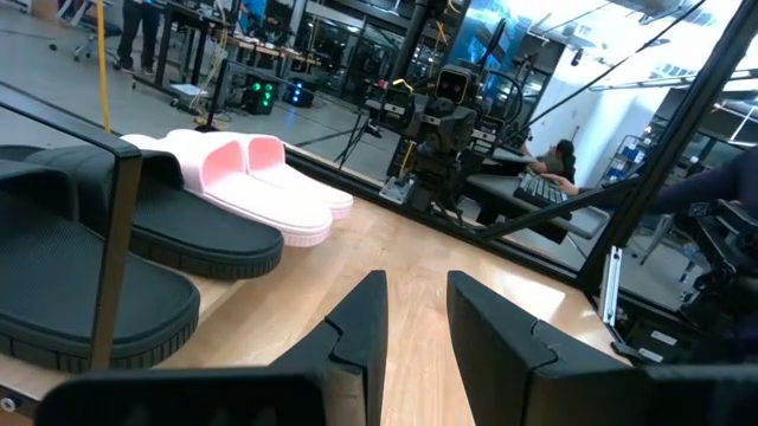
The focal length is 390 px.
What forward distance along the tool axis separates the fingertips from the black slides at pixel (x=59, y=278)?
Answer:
I'd say 92 millimeters.
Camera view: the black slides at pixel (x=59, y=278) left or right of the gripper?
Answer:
Should be left.
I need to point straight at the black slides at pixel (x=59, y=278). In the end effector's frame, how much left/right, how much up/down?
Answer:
The gripper should go 192 millimeters to the left and 50 millimeters down.
